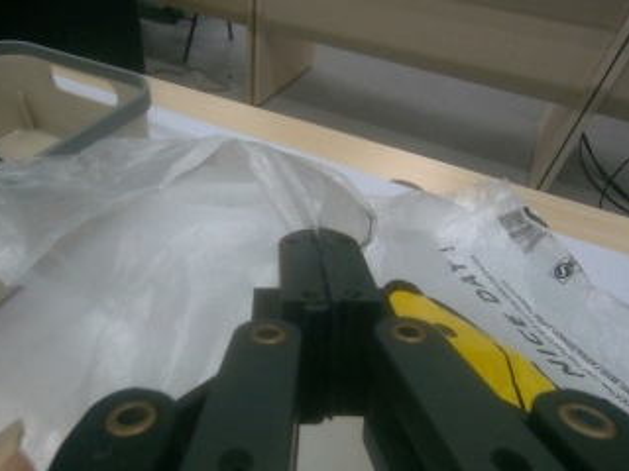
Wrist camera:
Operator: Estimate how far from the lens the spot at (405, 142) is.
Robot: 187.5 cm
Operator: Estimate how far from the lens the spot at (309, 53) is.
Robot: 222.1 cm
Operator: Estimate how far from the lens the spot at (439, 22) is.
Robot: 145.4 cm
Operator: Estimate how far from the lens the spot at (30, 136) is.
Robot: 41.6 cm
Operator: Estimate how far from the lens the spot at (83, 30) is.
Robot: 134.2 cm
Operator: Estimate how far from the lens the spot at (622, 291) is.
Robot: 36.0 cm
